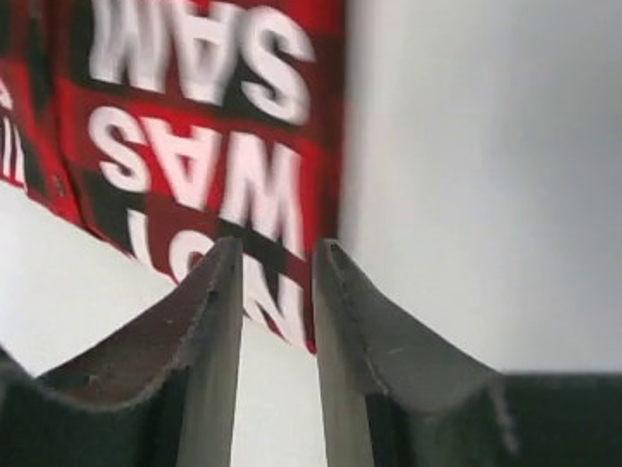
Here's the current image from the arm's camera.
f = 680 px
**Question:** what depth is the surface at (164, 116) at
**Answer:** About 26.1 centimeters.

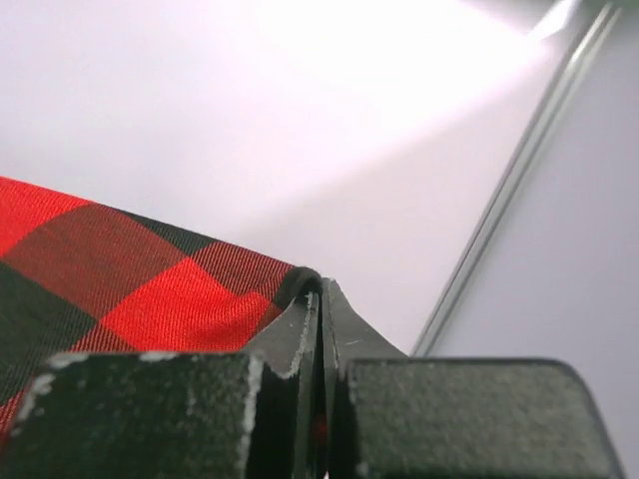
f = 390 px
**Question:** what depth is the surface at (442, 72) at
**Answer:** About 59.9 centimeters.

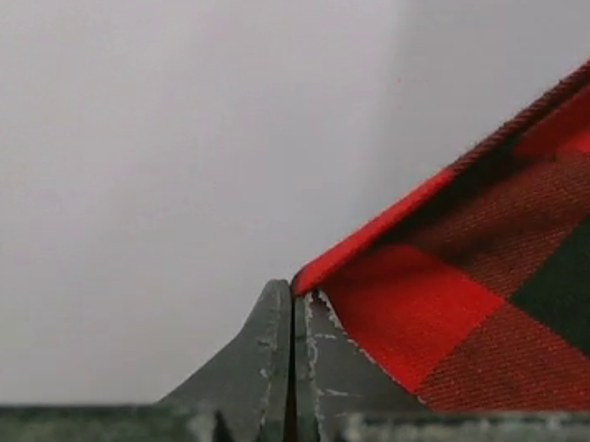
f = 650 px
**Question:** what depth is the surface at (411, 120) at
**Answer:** About 77.8 centimeters.

